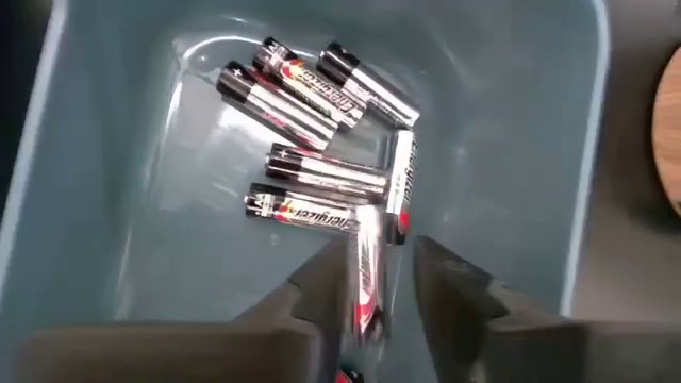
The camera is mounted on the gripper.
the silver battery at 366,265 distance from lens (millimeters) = 142
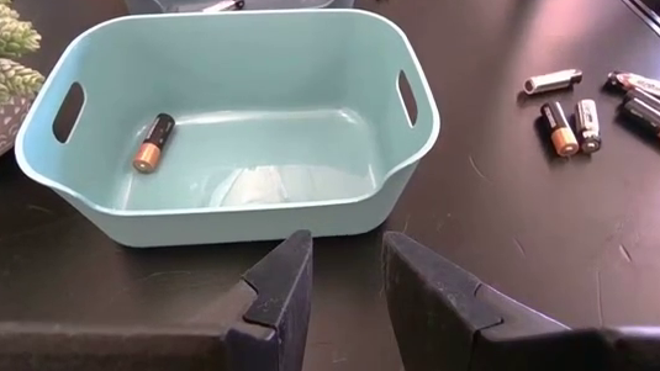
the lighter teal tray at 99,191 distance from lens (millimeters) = 236
